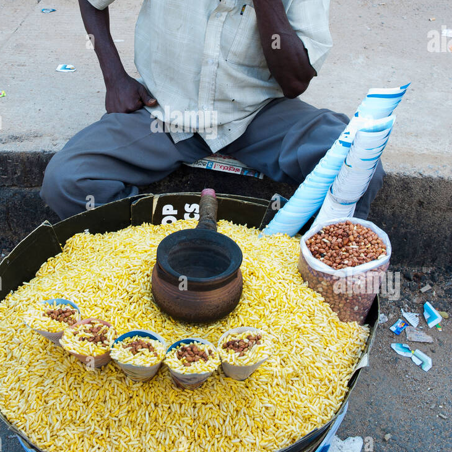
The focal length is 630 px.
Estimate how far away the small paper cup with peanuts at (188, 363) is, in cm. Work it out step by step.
Endpoints: (163, 362), (220, 362)
Real size ≈ 15.6 cm
Apparent size = 220 - 163 = 57 px
Distance from the camera = focal length × real size / apparent size = 630 × 15.6 / 57 = 172.4 cm
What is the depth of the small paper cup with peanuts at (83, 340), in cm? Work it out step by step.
Endpoints: (59, 342), (112, 342)
Real size ≈ 15.6 cm
Apparent size = 112 - 59 = 53 px
Distance from the camera = focal length × real size / apparent size = 630 × 15.6 / 53 = 185.4 cm
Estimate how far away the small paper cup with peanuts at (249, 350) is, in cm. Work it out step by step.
Endpoints: (218, 350), (274, 350)
Real size ≈ 16.0 cm
Apparent size = 274 - 218 = 56 px
Distance from the camera = focal length × real size / apparent size = 630 × 16.0 / 56 = 180.0 cm
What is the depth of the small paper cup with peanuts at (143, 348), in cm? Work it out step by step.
Endpoints: (110, 355), (165, 355)
Real size ≈ 15.4 cm
Apparent size = 165 - 110 = 55 px
Distance from the camera = focal length × real size / apparent size = 630 × 15.4 / 55 = 176.4 cm
